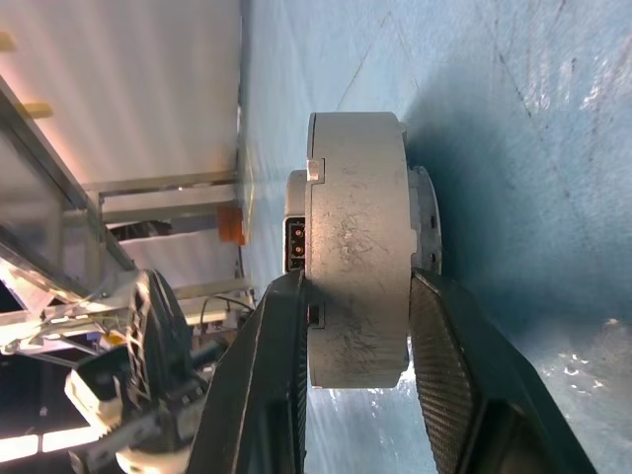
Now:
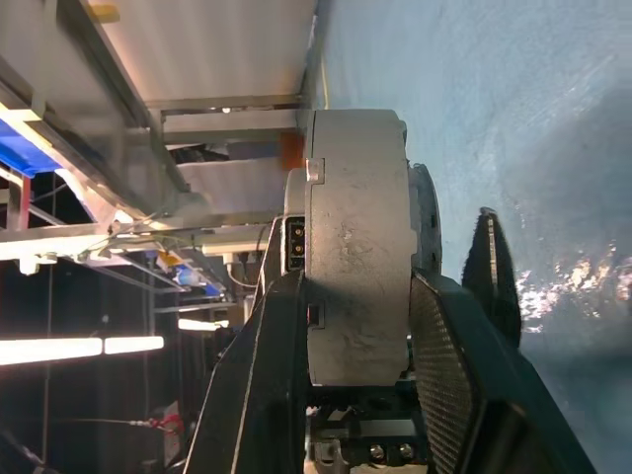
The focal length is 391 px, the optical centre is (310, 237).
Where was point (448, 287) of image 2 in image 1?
on the gripper
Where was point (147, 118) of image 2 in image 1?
[85, 200]
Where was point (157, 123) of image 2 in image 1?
[95, 204]
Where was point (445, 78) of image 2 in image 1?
hidden
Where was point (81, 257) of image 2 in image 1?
[9, 347]
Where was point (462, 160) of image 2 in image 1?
hidden
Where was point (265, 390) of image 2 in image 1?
on the gripper
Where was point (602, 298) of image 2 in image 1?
hidden
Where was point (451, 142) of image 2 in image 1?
hidden
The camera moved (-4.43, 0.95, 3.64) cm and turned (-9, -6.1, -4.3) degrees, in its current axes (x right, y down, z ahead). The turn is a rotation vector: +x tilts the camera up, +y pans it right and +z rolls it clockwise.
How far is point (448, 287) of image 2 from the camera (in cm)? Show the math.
Same point in image 1: it moves with the camera, so can't triangulate
Estimated depth: about 8.0 cm
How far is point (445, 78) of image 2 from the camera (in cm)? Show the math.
Same point in image 1: hidden, so can't triangulate
Estimated depth: about 25.9 cm
